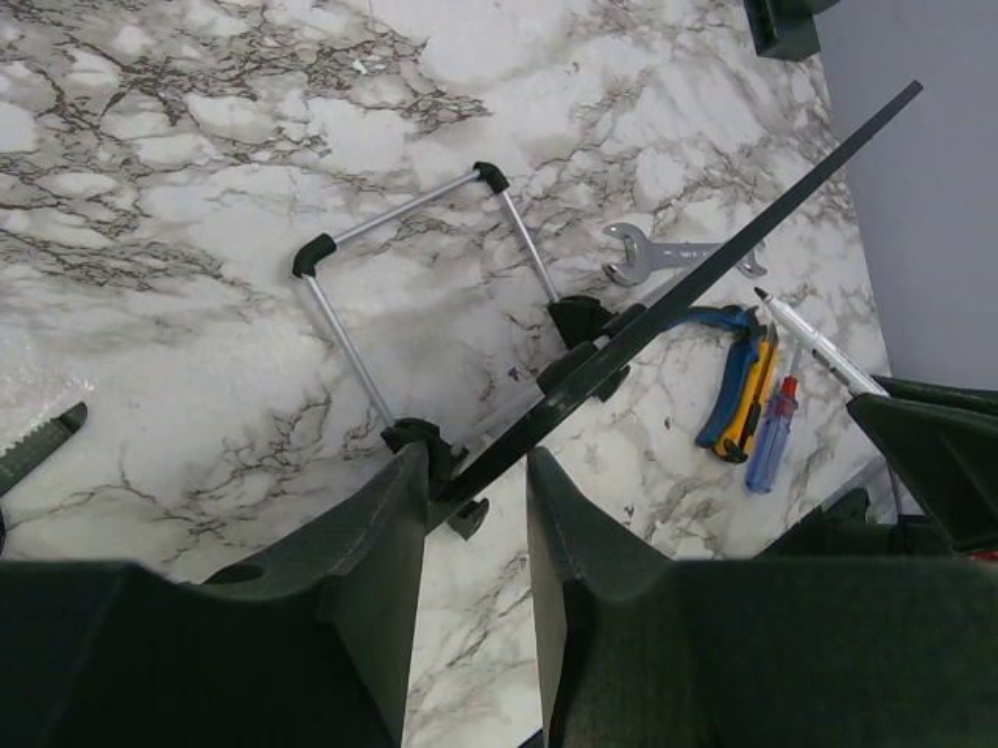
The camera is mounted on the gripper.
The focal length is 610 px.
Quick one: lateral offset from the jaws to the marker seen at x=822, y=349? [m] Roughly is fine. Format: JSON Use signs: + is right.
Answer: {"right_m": 0.15}
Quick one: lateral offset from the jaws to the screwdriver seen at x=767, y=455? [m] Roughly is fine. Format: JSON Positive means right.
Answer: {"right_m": 0.23}
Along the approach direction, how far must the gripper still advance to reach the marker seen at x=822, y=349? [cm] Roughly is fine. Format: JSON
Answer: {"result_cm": 10}
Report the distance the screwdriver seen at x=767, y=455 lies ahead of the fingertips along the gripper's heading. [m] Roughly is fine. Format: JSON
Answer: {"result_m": 0.21}
